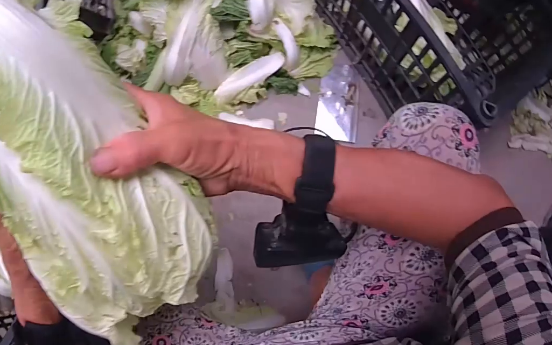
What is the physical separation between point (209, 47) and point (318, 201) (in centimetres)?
48.6

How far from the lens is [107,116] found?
0.596ft

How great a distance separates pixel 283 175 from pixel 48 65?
0.562ft

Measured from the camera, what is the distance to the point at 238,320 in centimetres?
59.5

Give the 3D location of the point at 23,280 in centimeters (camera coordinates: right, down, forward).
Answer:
(-17.8, 8.8, 18.2)

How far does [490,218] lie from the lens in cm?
21.7

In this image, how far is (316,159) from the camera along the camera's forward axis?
229 mm

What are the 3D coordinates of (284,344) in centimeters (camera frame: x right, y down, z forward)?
(1.6, 18.6, 32.3)

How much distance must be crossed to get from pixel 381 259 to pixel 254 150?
0.190m

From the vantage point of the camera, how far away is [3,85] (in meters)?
0.133

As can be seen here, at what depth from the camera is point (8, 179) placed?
5.75 inches

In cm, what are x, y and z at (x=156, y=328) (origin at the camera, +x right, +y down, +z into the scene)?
(-12.6, 18.0, 32.7)

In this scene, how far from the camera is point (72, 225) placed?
16.0cm

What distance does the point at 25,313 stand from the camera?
18.9 cm

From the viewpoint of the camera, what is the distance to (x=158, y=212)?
0.199 metres

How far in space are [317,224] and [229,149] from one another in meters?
0.087

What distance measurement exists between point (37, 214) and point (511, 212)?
33.5cm
